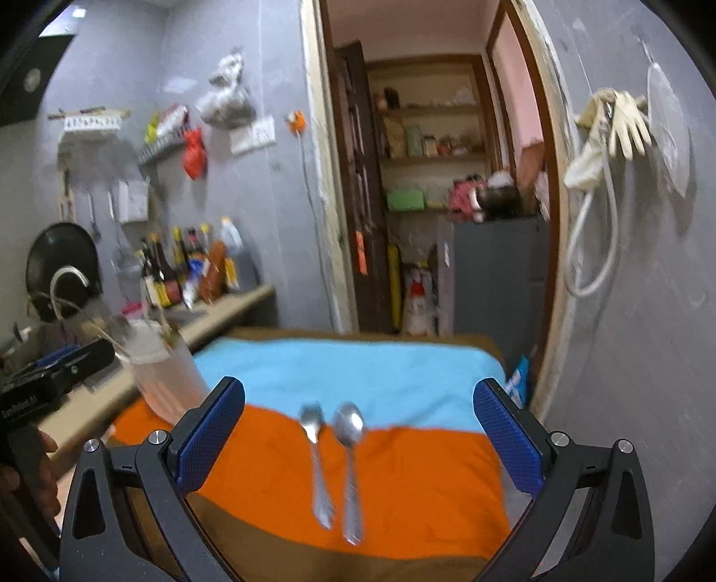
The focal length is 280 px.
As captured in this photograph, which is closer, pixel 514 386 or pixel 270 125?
pixel 270 125

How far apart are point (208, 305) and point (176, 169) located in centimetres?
60.3

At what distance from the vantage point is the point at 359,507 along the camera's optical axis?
7.70 inches

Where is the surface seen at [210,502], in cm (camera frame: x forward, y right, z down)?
(18.8, -14.3, 20.2)

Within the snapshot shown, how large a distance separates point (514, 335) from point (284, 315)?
3.310 ft

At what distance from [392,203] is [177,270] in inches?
57.01

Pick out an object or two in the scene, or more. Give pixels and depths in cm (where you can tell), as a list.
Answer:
- wall [648, 336]
- orange cloth [425, 483]: 21.1 cm
- grey cabinet [497, 273]: 104.1 cm
- metal fork [319, 466]: 24.5 cm
- metal spoon [351, 466]: 24.1 cm
- light blue cloth [358, 371]: 37.8 cm

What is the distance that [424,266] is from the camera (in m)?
1.917

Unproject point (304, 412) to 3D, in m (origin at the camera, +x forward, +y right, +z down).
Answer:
(0.318, -0.062, 0.141)

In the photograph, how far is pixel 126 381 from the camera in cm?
39.0

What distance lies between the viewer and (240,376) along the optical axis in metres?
0.392

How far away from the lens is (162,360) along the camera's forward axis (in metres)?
0.231

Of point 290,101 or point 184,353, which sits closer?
point 184,353

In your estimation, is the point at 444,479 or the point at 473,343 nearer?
the point at 444,479

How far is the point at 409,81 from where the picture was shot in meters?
1.605

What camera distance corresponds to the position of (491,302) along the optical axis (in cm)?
109.1

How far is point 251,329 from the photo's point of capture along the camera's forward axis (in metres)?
0.543

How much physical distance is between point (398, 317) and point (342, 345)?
1521 millimetres
